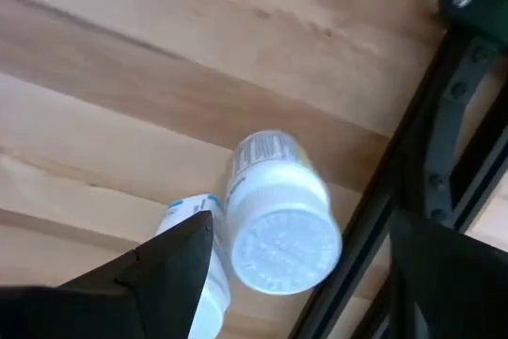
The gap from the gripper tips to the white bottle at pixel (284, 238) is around 2 centimeters.
